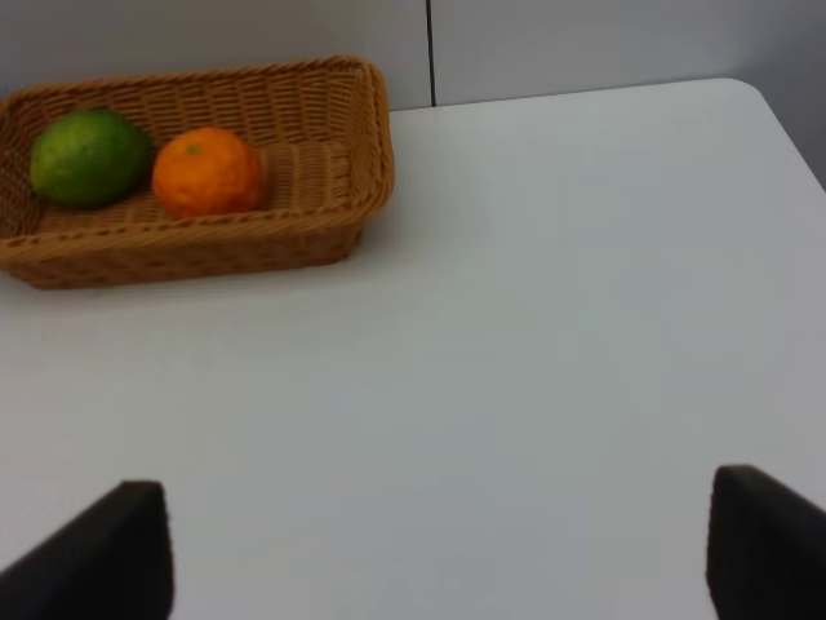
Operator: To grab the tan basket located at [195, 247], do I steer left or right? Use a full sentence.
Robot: The lateral correction needed for the tan basket located at [195, 247] is to the left.
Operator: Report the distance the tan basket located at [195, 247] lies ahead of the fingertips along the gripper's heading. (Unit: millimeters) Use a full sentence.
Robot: The gripper's remaining advance to be level with the tan basket located at [195, 247] is 369 mm.
